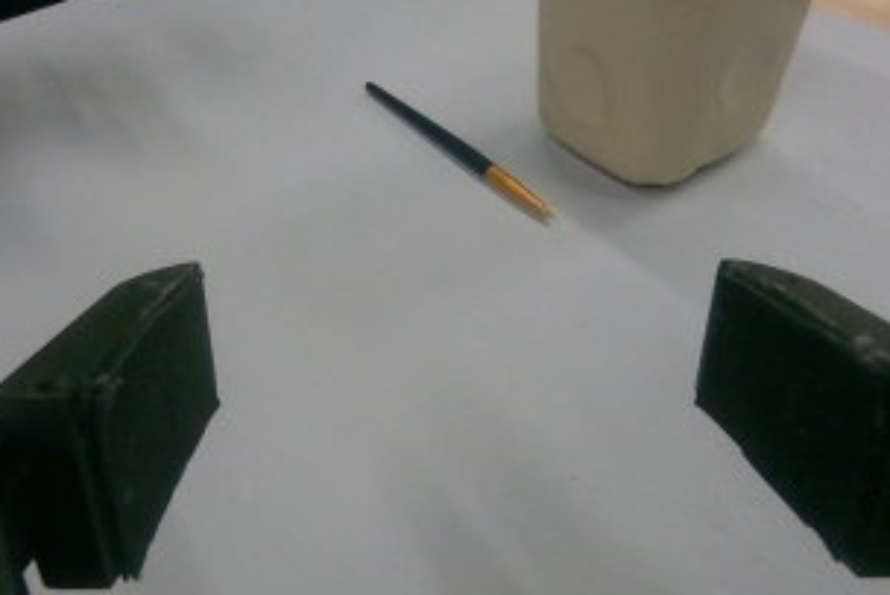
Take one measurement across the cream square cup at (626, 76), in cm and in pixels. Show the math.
Real size ≈ 9.4 cm
Edge pixels: (540, 76), (783, 76)
Apparent size = 783 - 540 = 243 px
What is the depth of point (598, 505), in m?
0.178
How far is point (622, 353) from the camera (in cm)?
21.3
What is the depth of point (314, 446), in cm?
20.4
